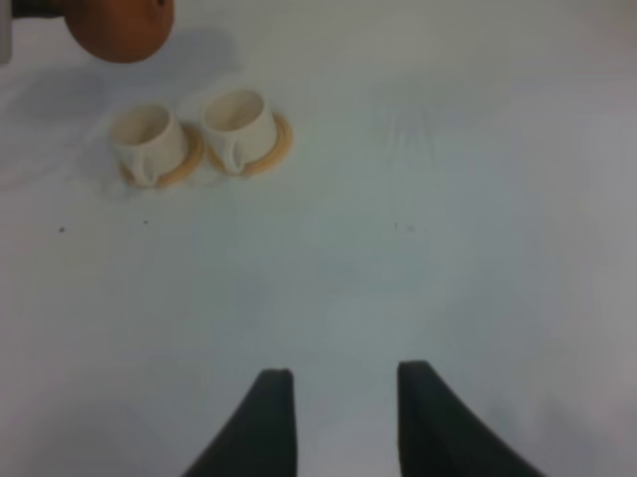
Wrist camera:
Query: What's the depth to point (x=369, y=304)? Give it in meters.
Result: 0.403 m
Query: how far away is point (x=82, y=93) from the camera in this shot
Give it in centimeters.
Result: 61.2 cm
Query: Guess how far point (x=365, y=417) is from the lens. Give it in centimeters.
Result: 35.4 cm
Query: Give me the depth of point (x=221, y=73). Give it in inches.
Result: 23.7 in
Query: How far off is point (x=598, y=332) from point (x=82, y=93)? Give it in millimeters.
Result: 518 mm
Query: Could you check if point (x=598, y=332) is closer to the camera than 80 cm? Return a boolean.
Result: true
